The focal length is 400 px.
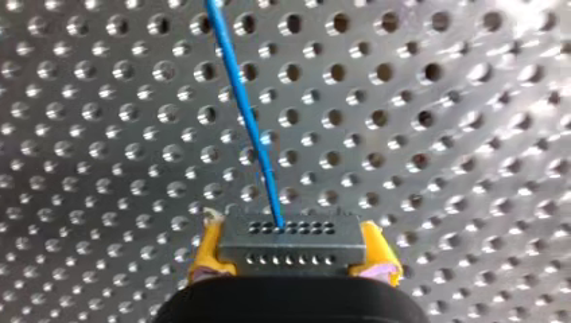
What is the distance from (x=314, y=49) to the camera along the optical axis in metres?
0.179

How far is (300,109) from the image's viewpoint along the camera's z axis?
0.615ft

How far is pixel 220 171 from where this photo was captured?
205 mm

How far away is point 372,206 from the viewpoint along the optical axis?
200mm

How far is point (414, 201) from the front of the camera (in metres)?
0.198

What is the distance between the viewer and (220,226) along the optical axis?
0.428 ft

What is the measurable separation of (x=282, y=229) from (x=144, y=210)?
0.414ft

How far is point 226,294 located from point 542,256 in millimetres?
178

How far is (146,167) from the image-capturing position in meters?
0.211

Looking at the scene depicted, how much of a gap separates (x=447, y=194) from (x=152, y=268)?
0.165 meters

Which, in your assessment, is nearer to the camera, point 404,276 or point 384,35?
point 384,35

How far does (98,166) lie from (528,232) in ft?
0.713

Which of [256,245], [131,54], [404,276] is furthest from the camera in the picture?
[404,276]

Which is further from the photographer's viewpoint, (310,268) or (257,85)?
(257,85)

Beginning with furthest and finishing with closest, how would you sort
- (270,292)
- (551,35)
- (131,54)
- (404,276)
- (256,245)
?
(404,276)
(131,54)
(551,35)
(256,245)
(270,292)

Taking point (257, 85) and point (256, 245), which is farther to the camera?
point (257, 85)

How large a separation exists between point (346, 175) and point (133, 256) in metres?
0.131

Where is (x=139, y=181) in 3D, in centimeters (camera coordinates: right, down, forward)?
(-7.8, 0.4, 21.5)

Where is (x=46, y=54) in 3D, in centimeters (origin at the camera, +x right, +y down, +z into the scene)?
(-11.6, -5.7, 19.6)

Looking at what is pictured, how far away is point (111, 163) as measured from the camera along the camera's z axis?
21.3 centimetres

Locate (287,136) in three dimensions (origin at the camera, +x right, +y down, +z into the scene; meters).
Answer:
(0.000, -0.017, 0.193)

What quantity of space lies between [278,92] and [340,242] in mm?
94

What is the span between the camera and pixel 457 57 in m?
0.170
